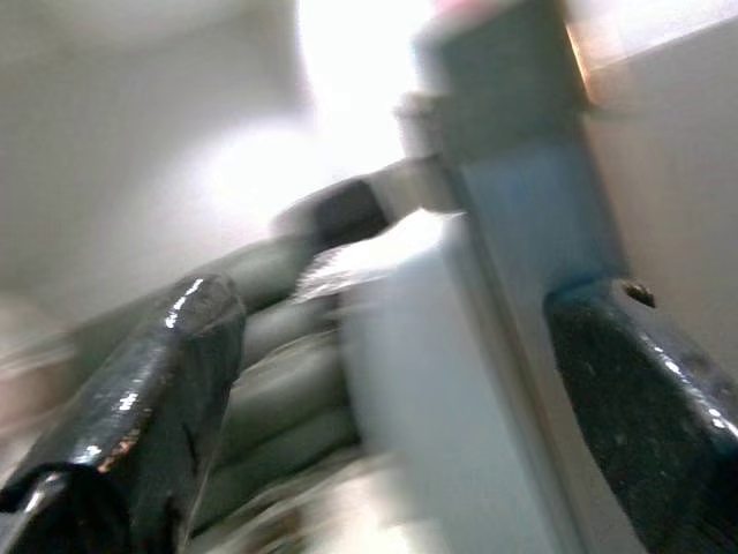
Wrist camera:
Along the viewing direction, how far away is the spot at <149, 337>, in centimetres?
6.8 cm
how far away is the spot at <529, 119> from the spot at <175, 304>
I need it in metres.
0.076 m
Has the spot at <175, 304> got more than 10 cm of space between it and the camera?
no
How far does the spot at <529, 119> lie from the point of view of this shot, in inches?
3.7 in
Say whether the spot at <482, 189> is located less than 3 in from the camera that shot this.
no
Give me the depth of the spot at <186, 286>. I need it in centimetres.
8.4 cm
